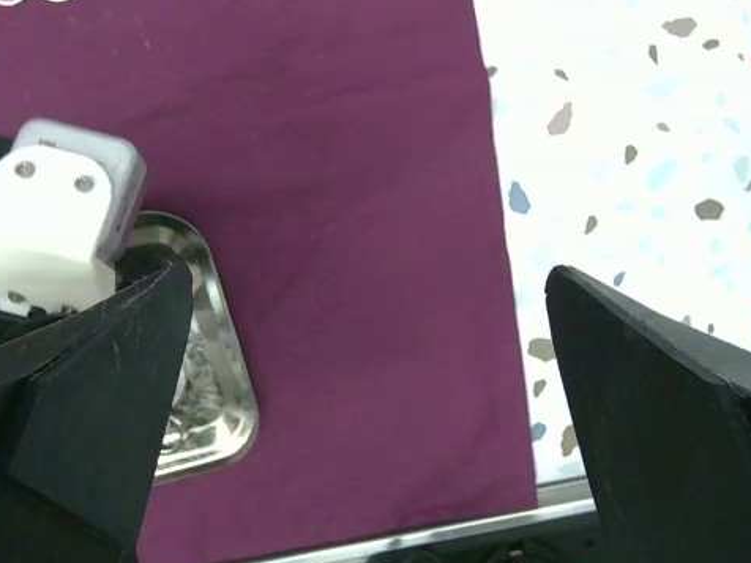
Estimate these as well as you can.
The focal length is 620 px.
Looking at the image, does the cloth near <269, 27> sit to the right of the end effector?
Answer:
no
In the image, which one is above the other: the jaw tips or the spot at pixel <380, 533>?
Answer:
the jaw tips
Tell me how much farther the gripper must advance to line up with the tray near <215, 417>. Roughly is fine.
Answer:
6 cm
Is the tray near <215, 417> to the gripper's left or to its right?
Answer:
left
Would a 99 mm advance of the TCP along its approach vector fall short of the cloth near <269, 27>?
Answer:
yes
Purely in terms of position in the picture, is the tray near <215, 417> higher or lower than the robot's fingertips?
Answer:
lower
